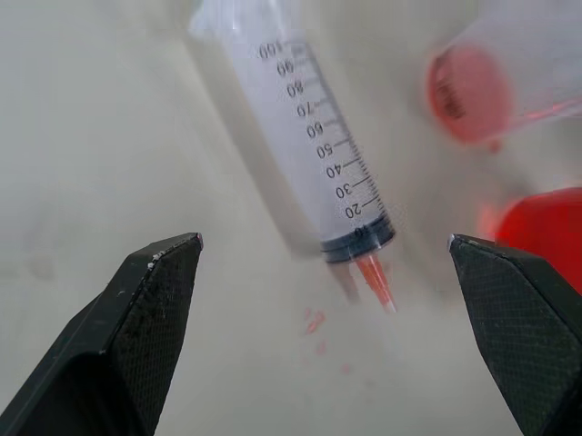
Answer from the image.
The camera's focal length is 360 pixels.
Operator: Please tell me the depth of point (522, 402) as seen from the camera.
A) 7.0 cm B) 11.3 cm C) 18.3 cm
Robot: A)
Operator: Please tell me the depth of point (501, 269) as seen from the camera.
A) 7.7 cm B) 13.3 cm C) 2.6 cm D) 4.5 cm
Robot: A)
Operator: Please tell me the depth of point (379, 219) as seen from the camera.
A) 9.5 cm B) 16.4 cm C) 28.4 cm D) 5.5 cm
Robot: B)
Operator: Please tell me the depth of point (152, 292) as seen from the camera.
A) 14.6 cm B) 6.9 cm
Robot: B)
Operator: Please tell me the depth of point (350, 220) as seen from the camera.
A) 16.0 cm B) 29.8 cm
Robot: A)
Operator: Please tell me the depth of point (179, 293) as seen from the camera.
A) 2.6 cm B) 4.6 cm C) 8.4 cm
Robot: C)
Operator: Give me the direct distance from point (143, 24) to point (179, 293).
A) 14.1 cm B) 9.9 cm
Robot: A)
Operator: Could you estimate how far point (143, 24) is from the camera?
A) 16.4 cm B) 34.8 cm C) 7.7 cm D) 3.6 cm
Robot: A)
